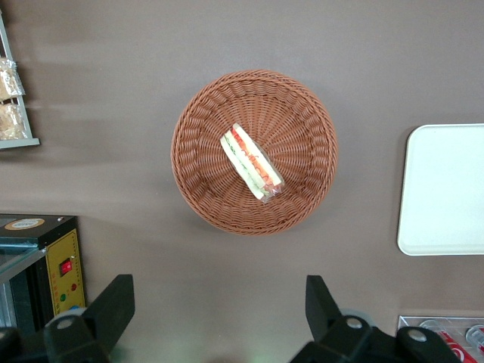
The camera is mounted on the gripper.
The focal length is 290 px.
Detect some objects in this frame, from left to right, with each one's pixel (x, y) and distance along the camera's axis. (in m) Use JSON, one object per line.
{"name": "plastic-wrapped bread", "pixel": [12, 127], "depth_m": 0.523}
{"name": "black and yellow machine", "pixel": [41, 276], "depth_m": 0.499}
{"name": "plastic-wrapped bread", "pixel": [250, 162], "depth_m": 0.482}
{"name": "brown wicker basket", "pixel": [296, 131], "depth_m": 0.545}
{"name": "white tray", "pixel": [442, 205], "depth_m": 0.585}

